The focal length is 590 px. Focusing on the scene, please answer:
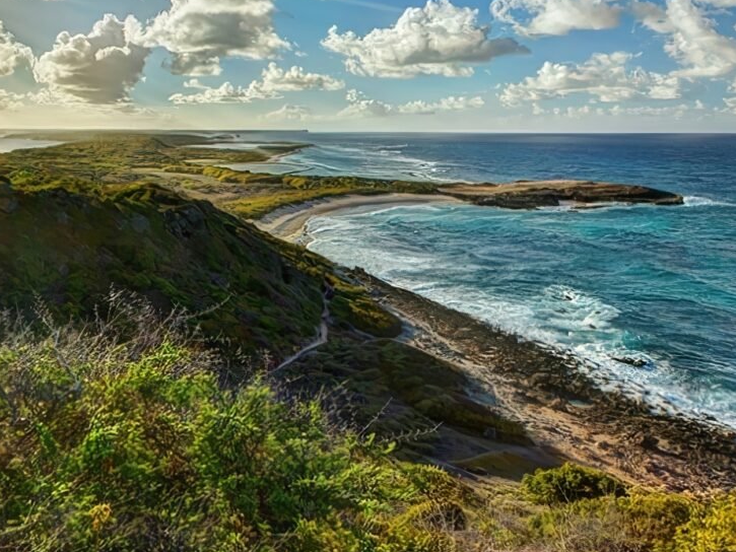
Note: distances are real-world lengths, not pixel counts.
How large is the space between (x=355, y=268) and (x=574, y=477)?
32979 millimetres

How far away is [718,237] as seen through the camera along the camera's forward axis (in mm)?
62887

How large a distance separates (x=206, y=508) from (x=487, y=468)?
15402 millimetres

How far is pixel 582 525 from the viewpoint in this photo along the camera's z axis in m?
11.6

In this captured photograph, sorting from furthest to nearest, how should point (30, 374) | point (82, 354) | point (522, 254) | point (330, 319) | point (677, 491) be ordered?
point (522, 254) > point (330, 319) > point (677, 491) > point (82, 354) > point (30, 374)

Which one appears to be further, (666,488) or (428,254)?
(428,254)

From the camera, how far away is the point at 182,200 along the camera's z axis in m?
35.1

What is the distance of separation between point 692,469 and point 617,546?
14279 mm

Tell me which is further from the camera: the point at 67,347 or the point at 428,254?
the point at 428,254

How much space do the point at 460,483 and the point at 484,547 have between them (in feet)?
21.0

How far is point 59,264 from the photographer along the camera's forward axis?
2369 centimetres

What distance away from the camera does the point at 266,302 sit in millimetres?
30802

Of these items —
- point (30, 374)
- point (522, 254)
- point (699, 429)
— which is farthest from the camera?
point (522, 254)

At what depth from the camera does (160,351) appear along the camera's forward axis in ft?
26.6

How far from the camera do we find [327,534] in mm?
6811

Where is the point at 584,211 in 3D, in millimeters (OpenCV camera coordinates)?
(28119, -8791, 82940)

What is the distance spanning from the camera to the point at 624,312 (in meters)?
39.1

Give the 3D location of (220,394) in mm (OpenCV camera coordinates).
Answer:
(-2490, 1940, 9579)

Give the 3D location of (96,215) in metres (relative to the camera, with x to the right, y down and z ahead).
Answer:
(-13.66, -3.01, 27.93)

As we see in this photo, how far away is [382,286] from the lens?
43056mm

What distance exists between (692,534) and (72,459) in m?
9.80

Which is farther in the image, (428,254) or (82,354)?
(428,254)

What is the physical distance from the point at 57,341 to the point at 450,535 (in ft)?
22.5
